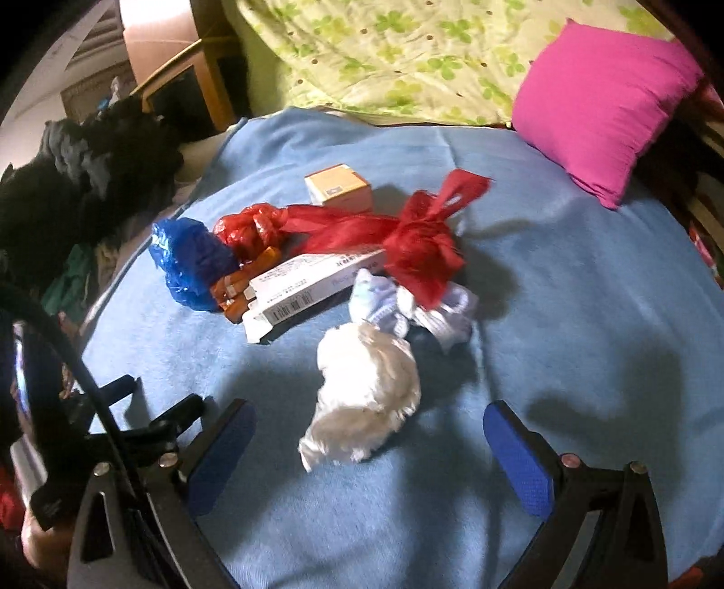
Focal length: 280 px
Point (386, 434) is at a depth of 5.2 inches.
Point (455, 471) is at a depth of 4.8 inches.
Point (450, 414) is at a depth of 5.6 inches.
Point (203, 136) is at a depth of 28.2 inches.
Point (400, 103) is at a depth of 22.6 inches.
